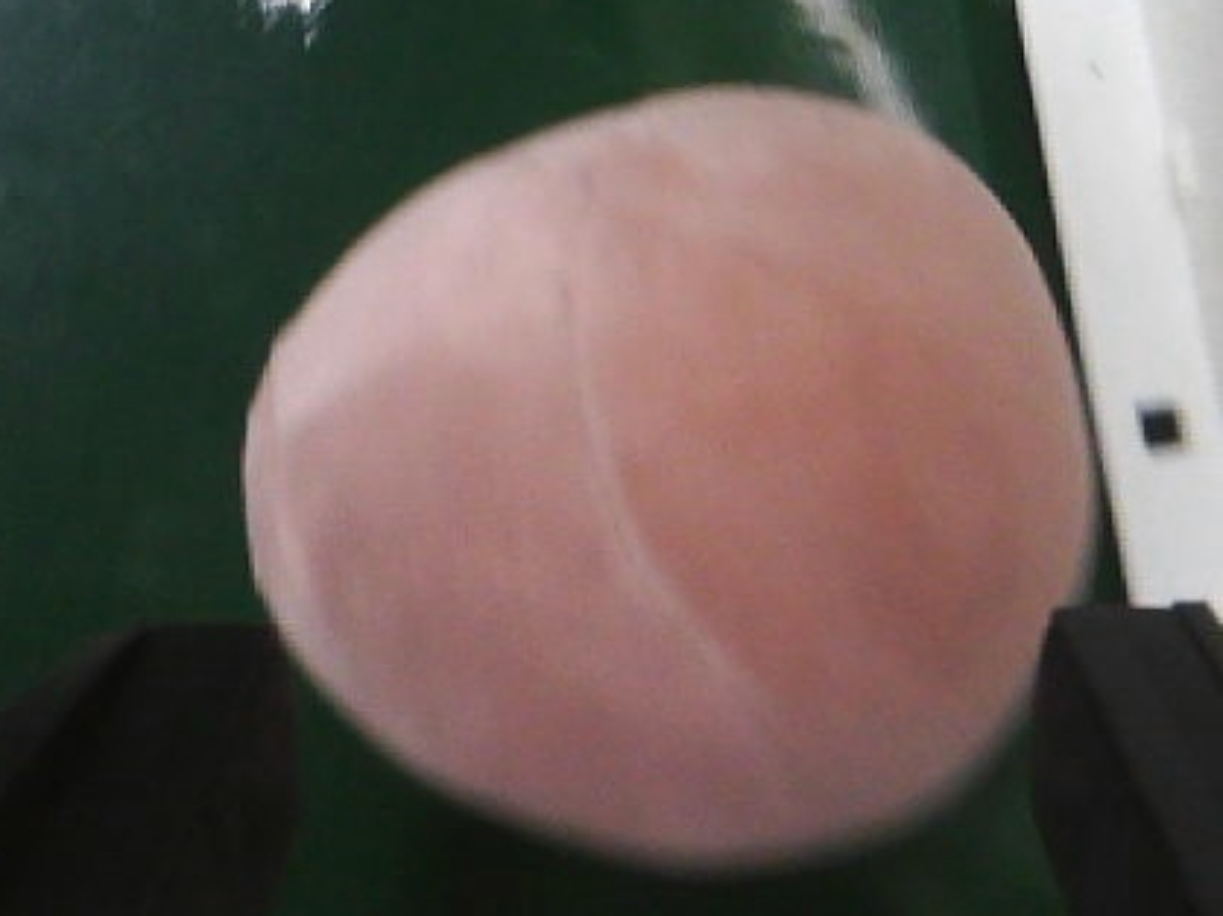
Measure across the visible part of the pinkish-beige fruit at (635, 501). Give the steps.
Physical size ≈ 9.7 cm
Opposite edges: (268, 602), (1075, 382)
Size in pixels = √((1075 − 268)² + (602 − 382)²) = 836 px
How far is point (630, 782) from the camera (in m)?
0.155
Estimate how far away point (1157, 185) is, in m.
0.223
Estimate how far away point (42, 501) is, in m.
0.204
